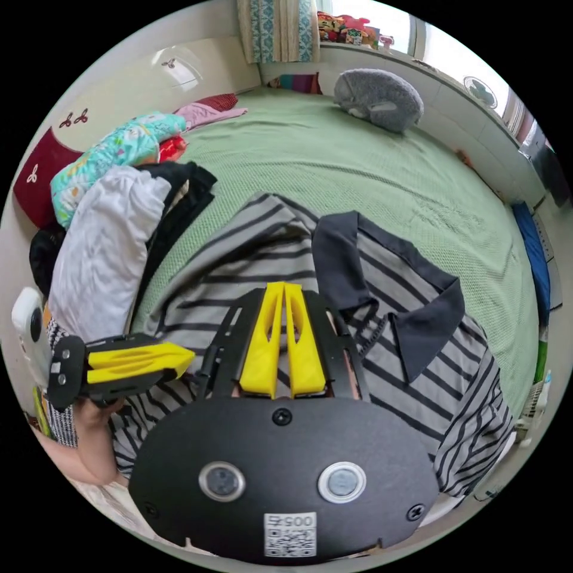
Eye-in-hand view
**Question:** Compute the depth of pixel (198,330) in camera coordinates. Answer in millimetres. Answer in JSON.
**Answer:** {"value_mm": 191}

**Question:** What's the camera depth reading for pixel (218,287), in millimetres? Answer in JSON.
**Answer:** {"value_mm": 206}

**Question:** How far back from the lens is pixel (283,213), in millimetres? Answer in JSON.
**Answer:** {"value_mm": 229}

**Question:** I want the one farther from the camera, pixel (379,359) or pixel (342,197). Answer in JSON.
**Answer:** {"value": "pixel (342,197)"}

**Question:** Pixel (378,298) is how far from the camera, in millimetres? Answer in JSON.
**Answer:** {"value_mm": 204}

